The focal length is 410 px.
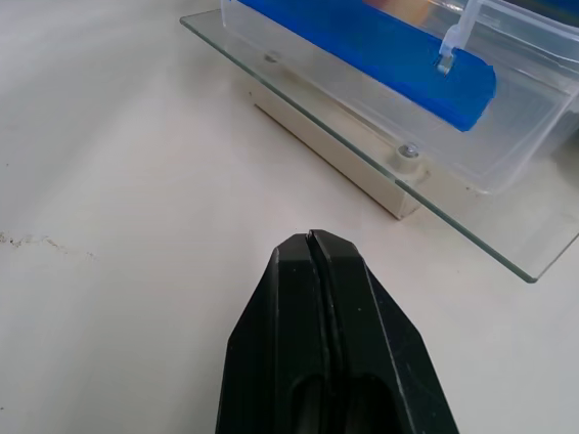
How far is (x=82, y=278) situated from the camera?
175 mm

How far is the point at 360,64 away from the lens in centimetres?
16.4

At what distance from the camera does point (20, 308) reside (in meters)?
0.162

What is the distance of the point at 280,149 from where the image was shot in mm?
231

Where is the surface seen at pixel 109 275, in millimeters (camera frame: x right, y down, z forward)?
(-79, 26, 177)

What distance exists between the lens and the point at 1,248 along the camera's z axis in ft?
0.588

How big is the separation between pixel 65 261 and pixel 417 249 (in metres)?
0.163

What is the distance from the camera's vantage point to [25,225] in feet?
0.620

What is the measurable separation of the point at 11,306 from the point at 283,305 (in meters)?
0.149

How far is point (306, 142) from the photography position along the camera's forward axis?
229 millimetres

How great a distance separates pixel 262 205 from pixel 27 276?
0.359ft

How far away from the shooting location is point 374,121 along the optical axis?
0.188m

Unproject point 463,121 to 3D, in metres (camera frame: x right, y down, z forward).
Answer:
(0.061, -0.033, 0.139)

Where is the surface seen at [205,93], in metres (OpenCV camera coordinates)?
(-0.054, -0.080, 0.259)

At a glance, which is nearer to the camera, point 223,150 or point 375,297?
point 375,297

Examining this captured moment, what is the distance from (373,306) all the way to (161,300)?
12.8cm

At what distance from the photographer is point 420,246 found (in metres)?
0.196

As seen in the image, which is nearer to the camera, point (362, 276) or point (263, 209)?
point (362, 276)

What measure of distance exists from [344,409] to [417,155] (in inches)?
6.04

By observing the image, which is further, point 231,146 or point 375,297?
point 231,146

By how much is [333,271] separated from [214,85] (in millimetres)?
222
